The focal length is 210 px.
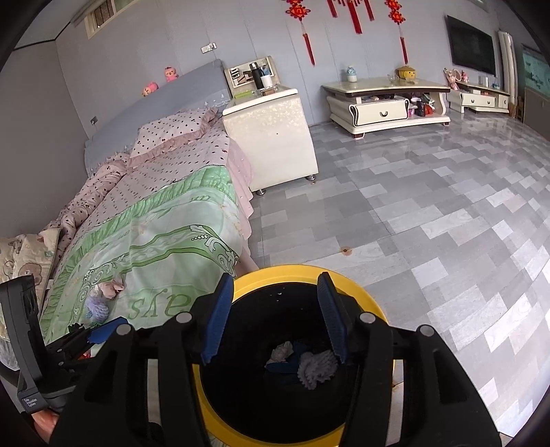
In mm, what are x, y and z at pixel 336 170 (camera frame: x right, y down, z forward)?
(418, -370, 1394)

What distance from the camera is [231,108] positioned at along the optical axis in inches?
41.70

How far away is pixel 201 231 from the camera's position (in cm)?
49.2

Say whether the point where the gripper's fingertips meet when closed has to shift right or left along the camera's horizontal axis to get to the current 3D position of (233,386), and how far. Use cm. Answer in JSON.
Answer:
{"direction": "left", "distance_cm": 7.3}

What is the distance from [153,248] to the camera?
0.483m

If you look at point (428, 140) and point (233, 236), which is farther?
point (428, 140)

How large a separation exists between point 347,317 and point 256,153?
1.210 m

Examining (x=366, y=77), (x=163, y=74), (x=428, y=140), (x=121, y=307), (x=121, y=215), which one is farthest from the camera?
(x=366, y=77)

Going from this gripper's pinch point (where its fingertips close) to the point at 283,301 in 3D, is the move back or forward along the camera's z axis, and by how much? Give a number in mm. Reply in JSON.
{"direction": "forward", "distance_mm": 208}

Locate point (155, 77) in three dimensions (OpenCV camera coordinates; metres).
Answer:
(-1.312, -1.588, 1.608)

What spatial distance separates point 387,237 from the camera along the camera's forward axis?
2.856ft

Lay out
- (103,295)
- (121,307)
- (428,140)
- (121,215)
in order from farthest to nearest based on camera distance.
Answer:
(428,140)
(121,215)
(103,295)
(121,307)

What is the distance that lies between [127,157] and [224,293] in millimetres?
2030

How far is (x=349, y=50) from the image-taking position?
64.07 inches

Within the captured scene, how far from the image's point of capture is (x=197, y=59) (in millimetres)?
1586

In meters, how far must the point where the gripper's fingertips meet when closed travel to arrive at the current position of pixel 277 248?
0.891

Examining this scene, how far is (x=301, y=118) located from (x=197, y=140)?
732mm

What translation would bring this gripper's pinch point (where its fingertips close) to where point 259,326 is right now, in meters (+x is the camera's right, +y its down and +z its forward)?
(-0.031, 0.153, 0.229)

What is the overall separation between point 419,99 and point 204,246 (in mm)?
2381

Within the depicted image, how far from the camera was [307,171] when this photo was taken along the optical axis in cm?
131.4

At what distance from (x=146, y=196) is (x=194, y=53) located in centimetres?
178.7

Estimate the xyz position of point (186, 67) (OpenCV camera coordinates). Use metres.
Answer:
(-0.941, -1.637, 1.623)

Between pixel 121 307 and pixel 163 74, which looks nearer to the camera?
pixel 121 307

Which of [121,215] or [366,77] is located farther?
[366,77]

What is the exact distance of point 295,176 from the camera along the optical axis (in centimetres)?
133.6

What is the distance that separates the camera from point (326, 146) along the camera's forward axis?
1.702 metres

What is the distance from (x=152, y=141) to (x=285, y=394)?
6.083ft
